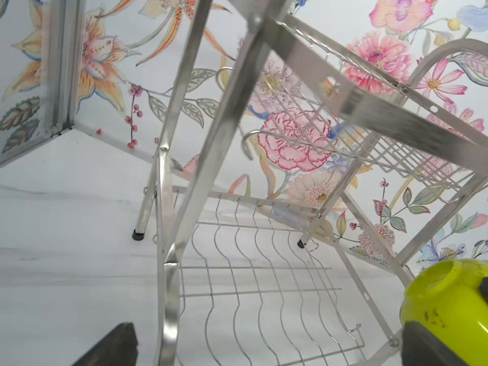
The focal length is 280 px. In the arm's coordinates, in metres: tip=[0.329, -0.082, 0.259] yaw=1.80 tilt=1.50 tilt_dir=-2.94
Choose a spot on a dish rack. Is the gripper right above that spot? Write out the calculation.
Dish rack: at (255, 331)
Where the gripper would land: below the picture
Error right in the picture ≈ 0.098 m
Error up in the picture ≈ 0.172 m
Picture right, in the arm's axes = (cos(yaw), sin(yaw)) = (cos(1.80), sin(1.80)) = (-0.227, 0.974)
Picture up, in the arm's axes = (-sin(yaw), cos(yaw)) = (-0.974, -0.227)
Move = error right × picture right + error up × picture up = 0.098 × (-0.227, 0.974) + 0.172 × (-0.974, -0.227) = (-0.190, 0.056) m
New position = tip + move = (0.329, -0.082) + (-0.190, 0.056) = (0.139, -0.026) m
Length of the move = √((-0.190)² + 0.056²) = 0.198 m
Lined up (within 0.02 m)? 0.198 ≥ 0.02, so no
